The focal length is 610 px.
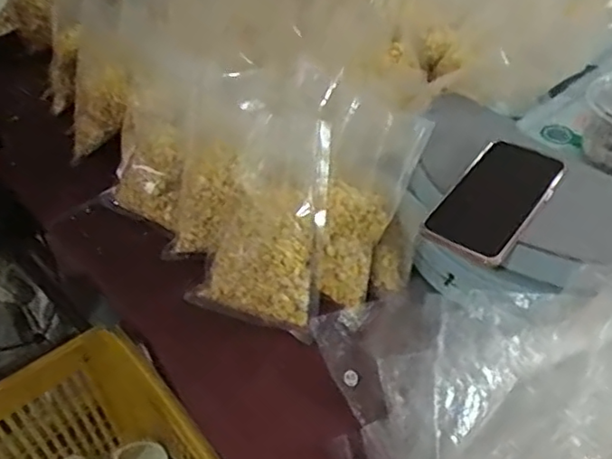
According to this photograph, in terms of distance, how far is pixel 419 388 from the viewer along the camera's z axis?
523mm

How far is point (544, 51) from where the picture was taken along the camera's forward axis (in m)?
0.815

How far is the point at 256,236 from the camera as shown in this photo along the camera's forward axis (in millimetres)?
618

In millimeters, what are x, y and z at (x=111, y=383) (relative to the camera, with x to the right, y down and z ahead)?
(-314, 249, 963)

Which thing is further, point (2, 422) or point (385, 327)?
point (2, 422)

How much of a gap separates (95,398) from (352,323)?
567 mm

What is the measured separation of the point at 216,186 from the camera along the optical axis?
2.124 feet

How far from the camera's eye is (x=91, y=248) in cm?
111.6

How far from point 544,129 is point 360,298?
1.043 feet

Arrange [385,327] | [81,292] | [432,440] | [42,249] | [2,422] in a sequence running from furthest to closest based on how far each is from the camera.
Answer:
[81,292] → [42,249] → [2,422] → [385,327] → [432,440]

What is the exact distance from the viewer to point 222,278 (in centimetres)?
63.8

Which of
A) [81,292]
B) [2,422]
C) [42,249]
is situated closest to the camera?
[2,422]

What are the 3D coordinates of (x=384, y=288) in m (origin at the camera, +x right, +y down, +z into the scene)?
(0.087, 0.065, 0.677)

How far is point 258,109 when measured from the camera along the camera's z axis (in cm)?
64.4

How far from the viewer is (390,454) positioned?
0.515 meters

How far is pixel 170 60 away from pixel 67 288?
2.126 ft

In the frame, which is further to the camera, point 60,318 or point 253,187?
point 60,318

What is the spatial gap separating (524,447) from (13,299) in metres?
1.042

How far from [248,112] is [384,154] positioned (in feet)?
0.531

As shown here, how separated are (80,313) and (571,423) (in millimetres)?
1050

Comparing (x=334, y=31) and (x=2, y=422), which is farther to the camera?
(x=2, y=422)

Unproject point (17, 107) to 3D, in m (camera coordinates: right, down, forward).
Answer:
(-0.463, -0.196, 0.952)

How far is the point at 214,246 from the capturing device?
2.233ft
